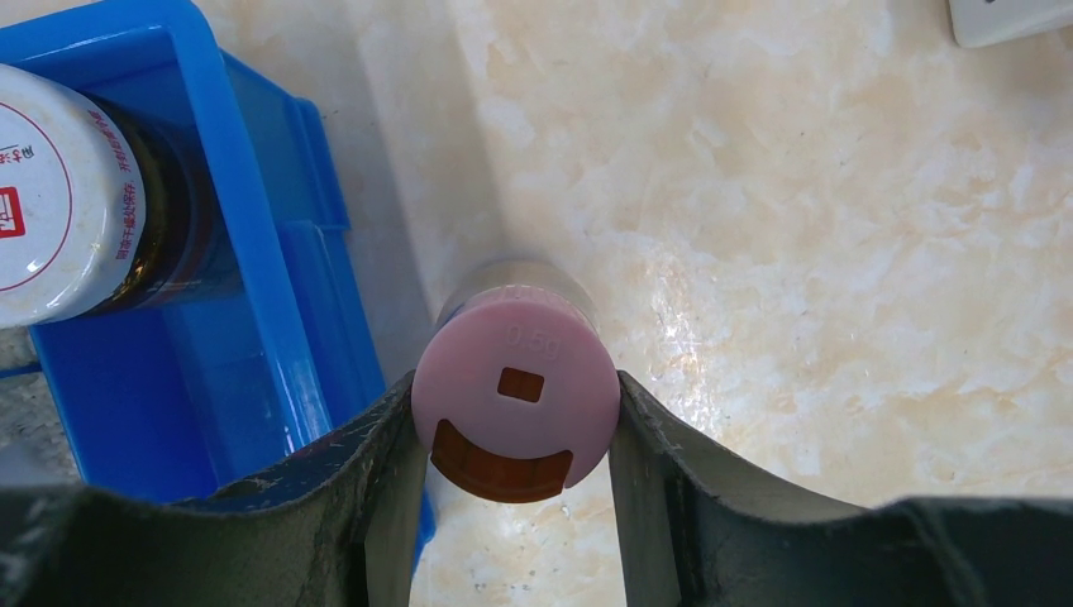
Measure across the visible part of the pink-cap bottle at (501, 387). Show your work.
Actual size ≈ 4.3 cm
Edge pixels: (415, 419), (605, 350)
Apparent size = √((605 − 415)² + (419 − 350)²) = 202 px
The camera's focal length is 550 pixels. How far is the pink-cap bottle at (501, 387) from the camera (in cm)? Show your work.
Distance from the camera = focal length × actual size / apparent size = 550 × 4.3 / 202 = 11.7 cm
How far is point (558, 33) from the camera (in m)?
0.216
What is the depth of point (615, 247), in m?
0.224
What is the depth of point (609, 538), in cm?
23.7
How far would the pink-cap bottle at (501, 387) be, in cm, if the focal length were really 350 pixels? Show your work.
Distance from the camera = focal length × actual size / apparent size = 350 × 4.3 / 202 = 7.5 cm
